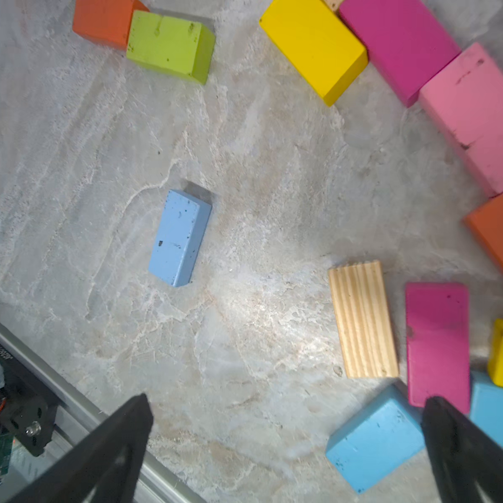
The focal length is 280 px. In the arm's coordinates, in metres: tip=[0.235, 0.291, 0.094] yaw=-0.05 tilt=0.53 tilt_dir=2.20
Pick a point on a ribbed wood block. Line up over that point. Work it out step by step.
Ribbed wood block: pixel (362, 321)
Spot straight below the gripper: (337, 336)
Offset right in the picture ≈ 0.015 m
Offset up in the picture ≈ 0.010 m
Picture right, in the arm's axes = (cos(yaw), sin(yaw)) = (cos(-0.05), sin(-0.05)) = (0.999, -0.050)
Picture up, in the arm's axes = (-sin(yaw), cos(yaw)) = (0.050, 0.999)
Move = offset right * picture right + offset up * picture up = 0.015 * (0.999, -0.050) + 0.010 * (0.050, 0.999) = (0.015, 0.009) m
New position = tip + move = (0.235, 0.291) + (0.015, 0.009) = (0.250, 0.300) m
Length of the move = sqrt(0.015^2 + 0.009^2) = 0.017 m
Already lined up (within 0.02 m)? 0.017 < 0.02, so yes
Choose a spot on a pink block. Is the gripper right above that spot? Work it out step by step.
Pink block: pixel (488, 118)
Spot straight below the gripper: (337, 336)
Offset right in the picture ≈ 0.070 m
Offset up in the picture ≈ 0.107 m
Picture right, in the arm's axes = (cos(yaw), sin(yaw)) = (cos(-0.05), sin(-0.05)) = (0.999, -0.050)
Picture up, in the arm's axes = (-sin(yaw), cos(yaw)) = (0.050, 0.999)
Move = offset right * picture right + offset up * picture up = 0.070 * (0.999, -0.050) + 0.107 * (0.050, 0.999) = (0.075, 0.103) m
New position = tip + move = (0.235, 0.291) + (0.075, 0.103) = (0.310, 0.394) m
Length of the move = sqrt(0.075^2 + 0.103^2) = 0.127 m
Lined up (within 0.02 m)? 0.127 >= 0.02, so no
